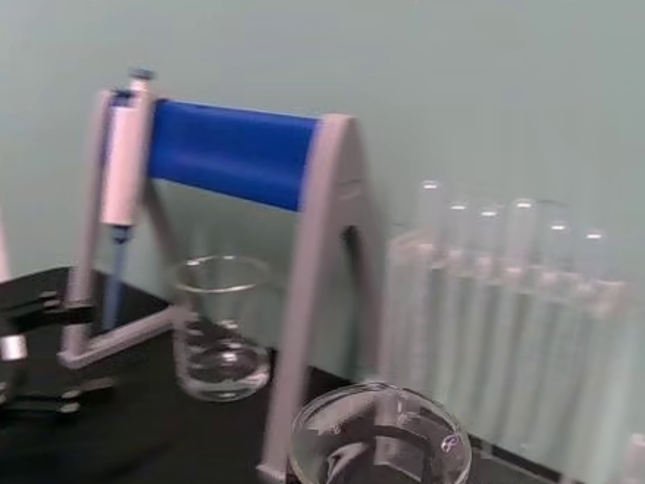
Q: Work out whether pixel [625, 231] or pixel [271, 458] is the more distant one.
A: pixel [271, 458]
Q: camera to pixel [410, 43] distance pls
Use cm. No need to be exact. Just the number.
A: 46
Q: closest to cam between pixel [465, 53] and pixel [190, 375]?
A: pixel [465, 53]
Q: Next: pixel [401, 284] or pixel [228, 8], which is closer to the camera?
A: pixel [401, 284]
